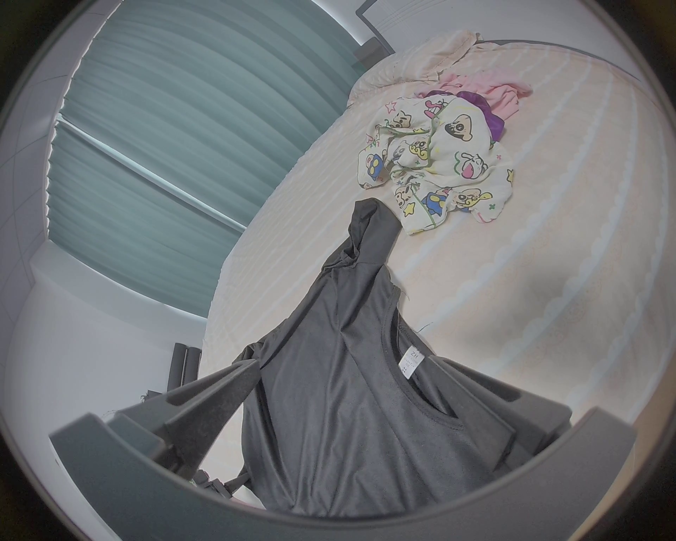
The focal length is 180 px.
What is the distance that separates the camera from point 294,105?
1.023 metres

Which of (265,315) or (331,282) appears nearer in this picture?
(331,282)

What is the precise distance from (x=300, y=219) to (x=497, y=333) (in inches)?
21.73

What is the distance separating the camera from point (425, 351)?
17.5 cm

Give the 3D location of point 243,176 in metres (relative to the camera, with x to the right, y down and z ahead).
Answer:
(-0.756, -0.763, 1.274)

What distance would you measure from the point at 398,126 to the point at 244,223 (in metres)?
1.613

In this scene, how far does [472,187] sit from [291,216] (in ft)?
1.857

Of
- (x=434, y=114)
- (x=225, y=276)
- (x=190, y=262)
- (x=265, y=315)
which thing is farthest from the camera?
(x=190, y=262)

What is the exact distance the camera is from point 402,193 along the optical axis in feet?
0.938

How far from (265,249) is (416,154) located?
2.015 feet

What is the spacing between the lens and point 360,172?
34.2 centimetres

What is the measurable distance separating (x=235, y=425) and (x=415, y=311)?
21.38 inches

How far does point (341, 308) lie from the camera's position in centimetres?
26.2

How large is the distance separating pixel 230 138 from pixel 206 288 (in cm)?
163.9

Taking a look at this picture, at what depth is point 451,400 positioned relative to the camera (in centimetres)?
6.3

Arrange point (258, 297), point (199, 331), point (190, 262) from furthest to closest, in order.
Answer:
1. point (199, 331)
2. point (190, 262)
3. point (258, 297)

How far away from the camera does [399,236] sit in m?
0.264

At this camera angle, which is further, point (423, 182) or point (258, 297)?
point (258, 297)

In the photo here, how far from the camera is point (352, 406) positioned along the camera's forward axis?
0.198 m

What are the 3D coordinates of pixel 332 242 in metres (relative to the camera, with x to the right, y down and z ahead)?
(-0.009, -0.060, 0.379)

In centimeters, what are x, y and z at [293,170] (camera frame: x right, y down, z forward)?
(-25.8, -59.7, 98.1)

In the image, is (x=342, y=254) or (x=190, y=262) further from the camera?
(x=190, y=262)

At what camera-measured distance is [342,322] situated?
24.8cm
